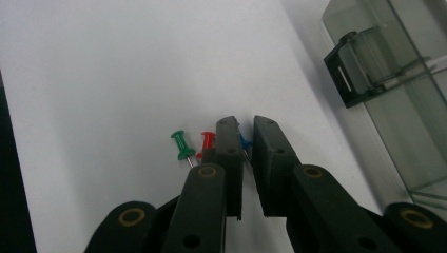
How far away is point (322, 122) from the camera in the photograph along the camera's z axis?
11.1 centimetres

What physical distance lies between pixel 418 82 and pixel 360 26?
0.096 ft

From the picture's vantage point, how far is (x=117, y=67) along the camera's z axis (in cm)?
12.2

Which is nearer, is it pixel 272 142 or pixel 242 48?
pixel 272 142

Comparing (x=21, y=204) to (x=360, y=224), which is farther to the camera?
(x=21, y=204)

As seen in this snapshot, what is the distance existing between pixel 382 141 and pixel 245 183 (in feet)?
0.220

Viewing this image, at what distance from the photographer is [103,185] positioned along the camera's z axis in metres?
0.113

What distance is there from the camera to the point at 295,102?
114 mm

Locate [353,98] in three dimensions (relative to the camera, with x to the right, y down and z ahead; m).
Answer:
(0.056, -0.012, 0.098)

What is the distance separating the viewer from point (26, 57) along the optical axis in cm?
12.6

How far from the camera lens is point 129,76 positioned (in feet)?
0.397

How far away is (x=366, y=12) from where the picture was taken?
8.2 cm

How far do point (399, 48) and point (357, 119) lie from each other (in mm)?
43

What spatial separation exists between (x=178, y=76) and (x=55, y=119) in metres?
0.069

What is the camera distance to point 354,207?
5.4 centimetres

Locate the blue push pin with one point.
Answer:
(244, 142)

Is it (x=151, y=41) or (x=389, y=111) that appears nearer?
(x=389, y=111)

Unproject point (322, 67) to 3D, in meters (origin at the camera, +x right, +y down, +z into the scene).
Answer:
(0.051, -0.030, 0.116)
